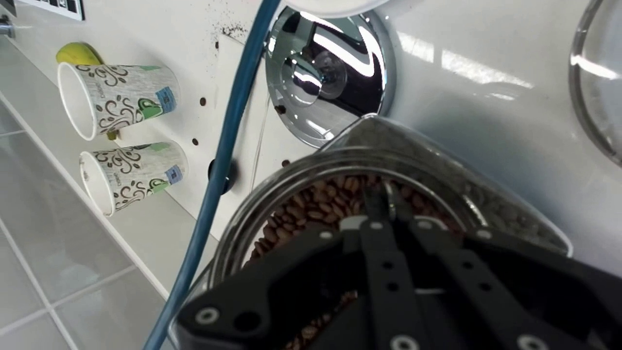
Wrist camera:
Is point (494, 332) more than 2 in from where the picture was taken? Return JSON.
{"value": true}
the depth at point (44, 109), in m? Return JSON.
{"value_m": 0.714}
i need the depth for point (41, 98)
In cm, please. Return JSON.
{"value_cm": 74.1}
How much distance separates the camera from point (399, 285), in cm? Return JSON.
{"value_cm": 8.9}
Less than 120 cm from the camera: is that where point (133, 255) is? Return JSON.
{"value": true}
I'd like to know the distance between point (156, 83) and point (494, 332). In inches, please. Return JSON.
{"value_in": 18.1}
